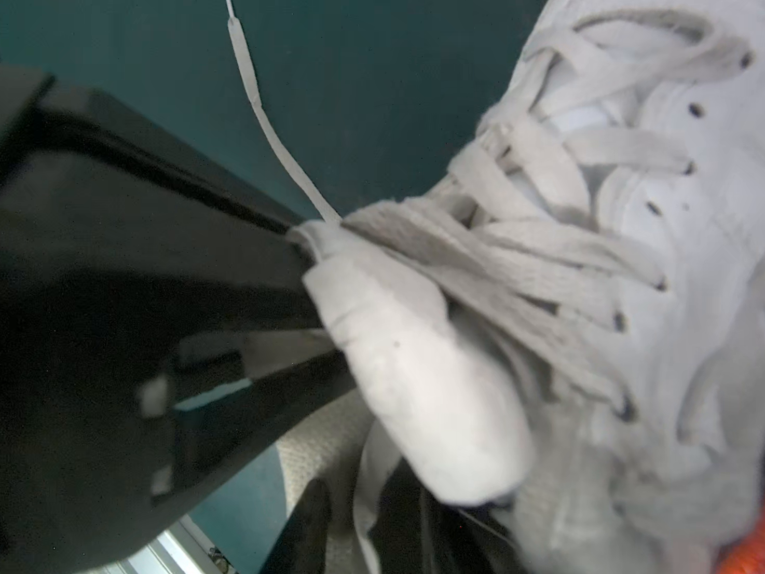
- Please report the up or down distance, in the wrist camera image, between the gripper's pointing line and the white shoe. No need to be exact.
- 0.07 meters up
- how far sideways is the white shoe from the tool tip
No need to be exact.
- 0.05 meters right
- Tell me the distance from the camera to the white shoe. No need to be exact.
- 0.07 meters
